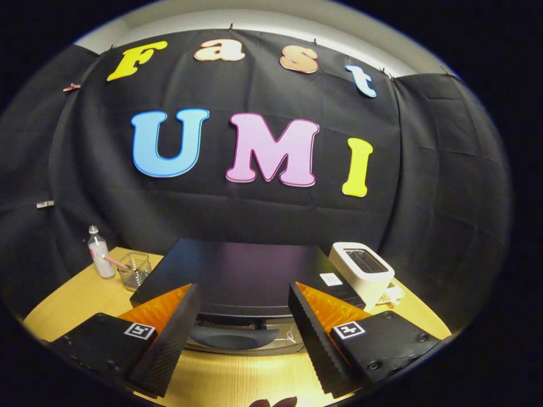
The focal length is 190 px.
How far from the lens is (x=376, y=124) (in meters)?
0.791

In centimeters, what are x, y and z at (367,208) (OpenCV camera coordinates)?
(48.0, 2.2, 83.7)

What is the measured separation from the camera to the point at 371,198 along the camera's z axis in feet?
2.745

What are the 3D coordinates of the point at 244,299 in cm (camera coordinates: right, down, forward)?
(-3.0, 13.8, 20.3)

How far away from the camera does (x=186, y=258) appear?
27.6cm

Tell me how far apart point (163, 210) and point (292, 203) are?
520 mm

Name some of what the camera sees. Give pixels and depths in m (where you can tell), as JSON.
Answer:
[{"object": "toaster oven", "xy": [239, 277], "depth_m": 0.251}, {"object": "small clear bottle", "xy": [100, 252]}, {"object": "white slot toaster", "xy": [365, 270], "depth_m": 0.357}, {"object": "wooden bench", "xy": [74, 300]}, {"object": "clear wire-like basket", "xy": [135, 270]}]

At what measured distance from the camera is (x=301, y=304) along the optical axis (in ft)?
0.339

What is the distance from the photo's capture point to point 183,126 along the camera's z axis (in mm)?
599

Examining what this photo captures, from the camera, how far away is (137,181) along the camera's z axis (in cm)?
59.6

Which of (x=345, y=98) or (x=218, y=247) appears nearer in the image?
(x=218, y=247)

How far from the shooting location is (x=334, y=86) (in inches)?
27.79

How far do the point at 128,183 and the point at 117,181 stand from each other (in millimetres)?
57

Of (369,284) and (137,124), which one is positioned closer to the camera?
(369,284)

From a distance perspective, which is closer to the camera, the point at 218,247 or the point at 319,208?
the point at 218,247

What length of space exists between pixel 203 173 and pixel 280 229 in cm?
39.5

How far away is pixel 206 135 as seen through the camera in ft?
2.060

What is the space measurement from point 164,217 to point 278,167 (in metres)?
0.506
